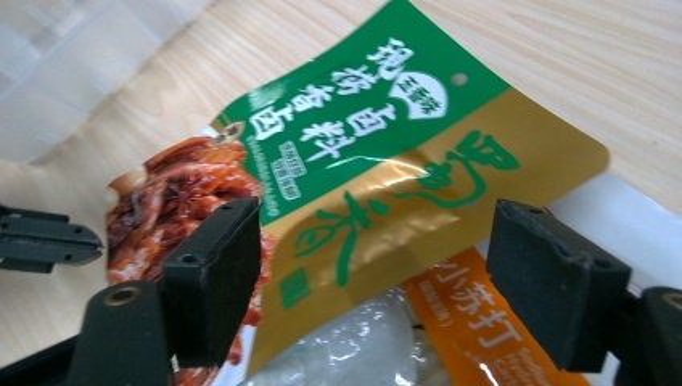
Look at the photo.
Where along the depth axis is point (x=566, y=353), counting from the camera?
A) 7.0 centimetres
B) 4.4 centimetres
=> A
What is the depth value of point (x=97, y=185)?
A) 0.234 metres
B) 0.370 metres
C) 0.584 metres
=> A
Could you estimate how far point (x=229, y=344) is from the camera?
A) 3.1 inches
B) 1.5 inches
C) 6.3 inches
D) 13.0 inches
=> A
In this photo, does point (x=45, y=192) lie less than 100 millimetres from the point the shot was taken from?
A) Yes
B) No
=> B
